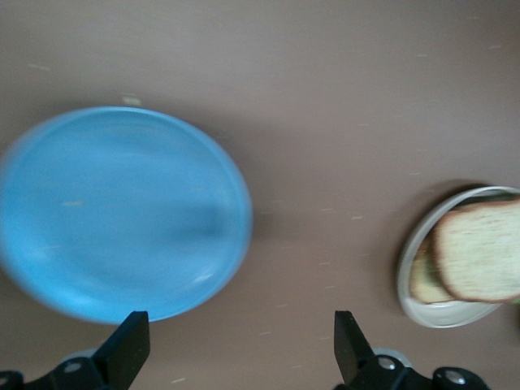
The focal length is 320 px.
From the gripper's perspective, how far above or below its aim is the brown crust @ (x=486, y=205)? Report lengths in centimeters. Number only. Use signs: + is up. +3.7
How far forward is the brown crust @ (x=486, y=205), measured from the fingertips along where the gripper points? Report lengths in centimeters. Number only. 20.7
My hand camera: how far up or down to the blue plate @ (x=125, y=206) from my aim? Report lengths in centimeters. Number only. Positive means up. +4.5
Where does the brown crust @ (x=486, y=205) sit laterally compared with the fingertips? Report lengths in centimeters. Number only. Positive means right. +27.3
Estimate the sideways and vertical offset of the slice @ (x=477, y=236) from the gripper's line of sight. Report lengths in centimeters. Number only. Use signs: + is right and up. (+26.1, +0.1)
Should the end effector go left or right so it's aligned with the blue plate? left
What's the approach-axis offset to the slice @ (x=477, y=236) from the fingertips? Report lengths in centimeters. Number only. 20.2
